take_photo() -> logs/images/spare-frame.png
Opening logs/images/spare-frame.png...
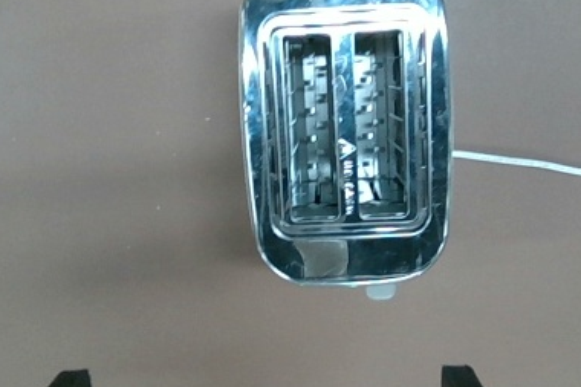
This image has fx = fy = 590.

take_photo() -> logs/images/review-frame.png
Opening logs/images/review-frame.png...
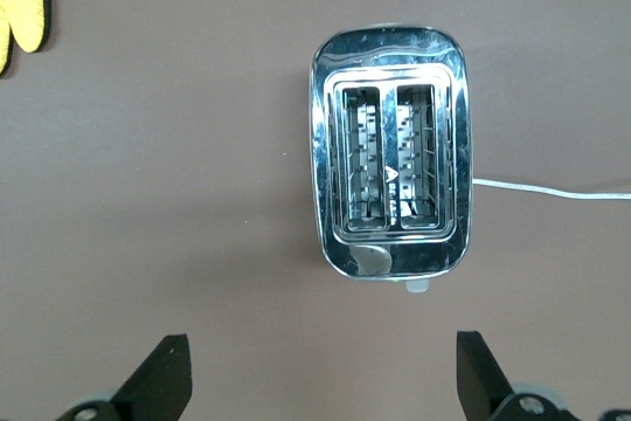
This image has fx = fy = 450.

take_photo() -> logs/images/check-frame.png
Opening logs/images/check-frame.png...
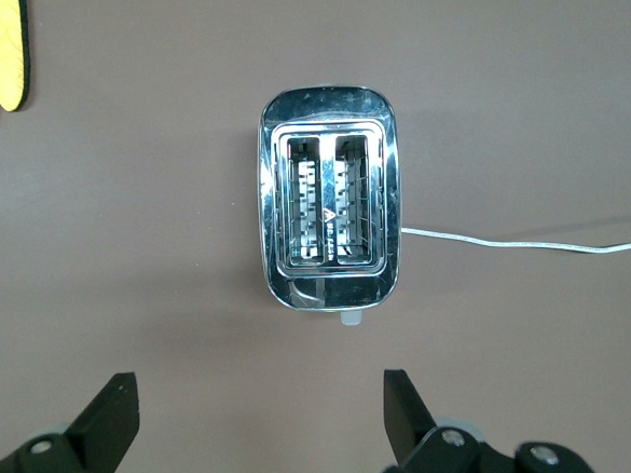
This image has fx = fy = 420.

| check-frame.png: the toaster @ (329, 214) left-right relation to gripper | right |
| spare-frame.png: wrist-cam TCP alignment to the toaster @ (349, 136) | 2 inches right; 2 inches up |
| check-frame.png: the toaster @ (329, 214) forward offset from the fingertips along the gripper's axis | 12 inches |
